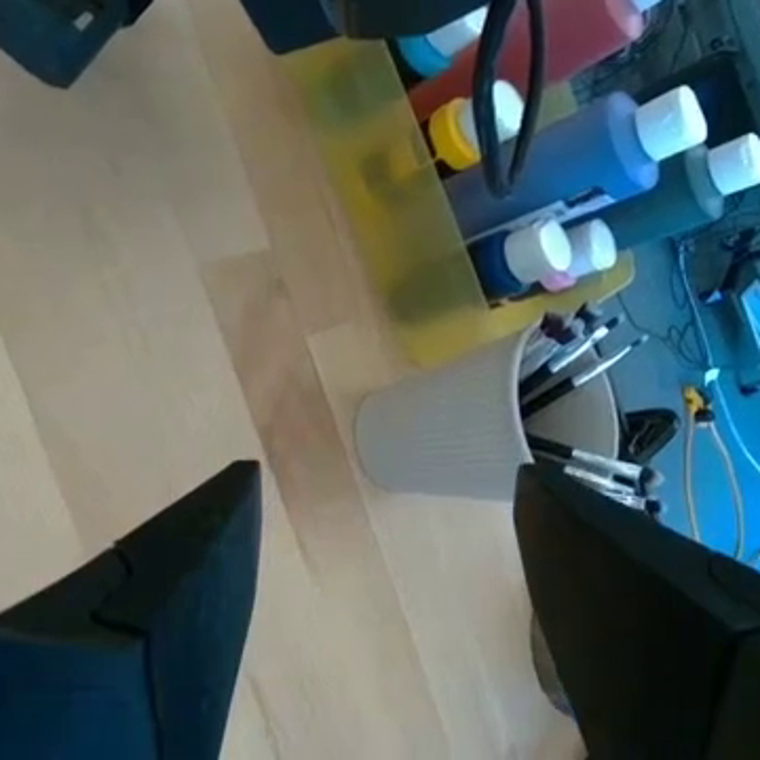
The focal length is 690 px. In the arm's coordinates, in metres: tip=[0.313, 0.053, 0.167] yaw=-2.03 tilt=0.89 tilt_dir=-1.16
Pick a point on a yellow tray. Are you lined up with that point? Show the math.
Yellow tray: pixel (397, 233)
Where the gripper would land if lowered vertically: (40, 533)
Offset right in the image ≈ 0.158 m
Offset up in the image ≈ 0.162 m
Image right, in the arm's axes = (cos(yaw), sin(yaw)) = (cos(-2.03), sin(-2.03)) = (-0.443, -0.896)
Image up, in the arm's axes = (-sin(yaw), cos(yaw)) = (0.896, -0.443)
Move = offset right * image right + offset up * image up = 0.158 * (-0.443, -0.896) + 0.162 * (0.896, -0.443) = (0.075, -0.213) m
New position = tip + move = (0.313, 0.053) + (0.075, -0.213) = (0.388, -0.160) m
Distance to move = sqrt(0.075^2 + (-0.213)^2) = 0.226 m
Lined up (within 0.02 m)? 0.226 >= 0.02, so no
